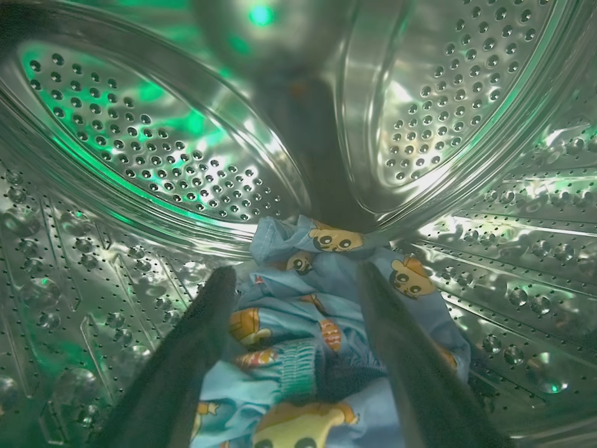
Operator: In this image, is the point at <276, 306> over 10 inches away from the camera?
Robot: No.
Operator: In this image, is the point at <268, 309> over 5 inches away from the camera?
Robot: Yes.
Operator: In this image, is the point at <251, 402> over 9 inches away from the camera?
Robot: No.
